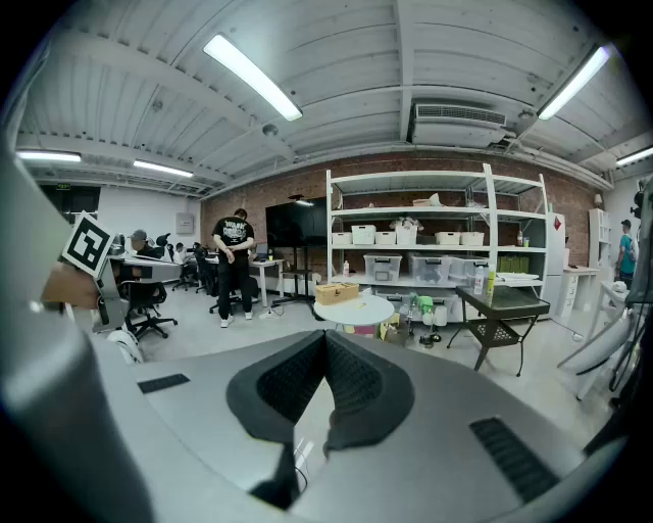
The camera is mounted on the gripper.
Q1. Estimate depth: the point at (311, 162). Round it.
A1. around 250 cm

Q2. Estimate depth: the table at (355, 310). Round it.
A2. around 86 cm

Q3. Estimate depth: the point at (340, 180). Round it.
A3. around 179 cm

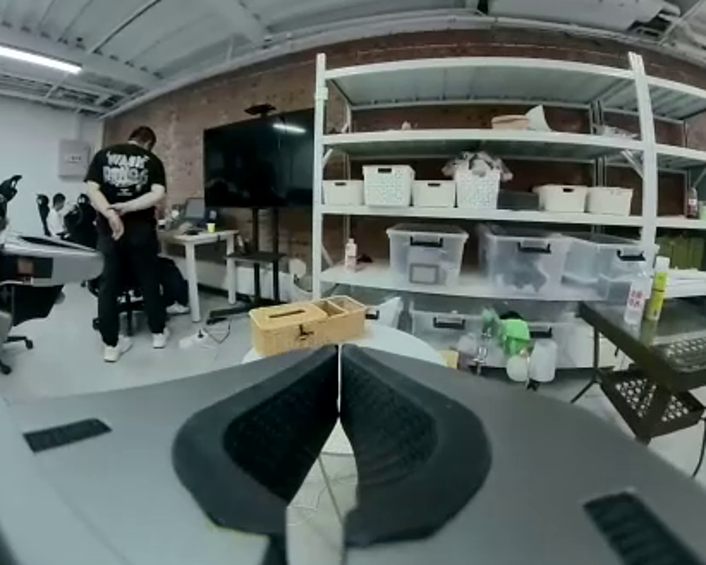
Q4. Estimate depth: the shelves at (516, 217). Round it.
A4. around 119 cm

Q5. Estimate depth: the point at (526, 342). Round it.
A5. around 119 cm

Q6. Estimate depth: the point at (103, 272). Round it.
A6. around 121 cm

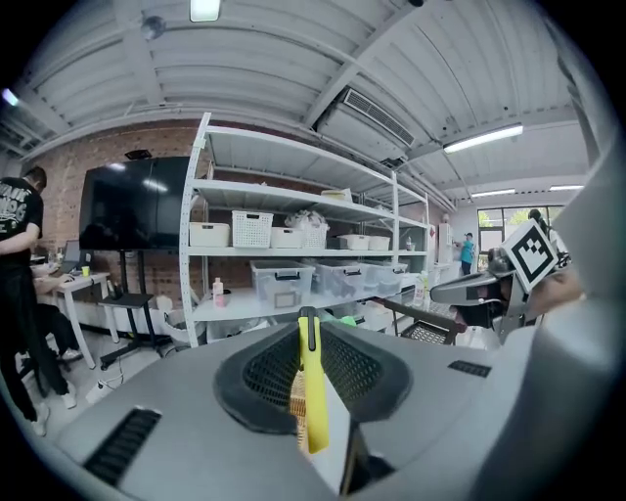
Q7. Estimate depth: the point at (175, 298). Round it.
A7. around 117 cm

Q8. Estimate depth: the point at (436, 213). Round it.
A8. around 370 cm

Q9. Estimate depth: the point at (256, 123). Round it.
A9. around 142 cm

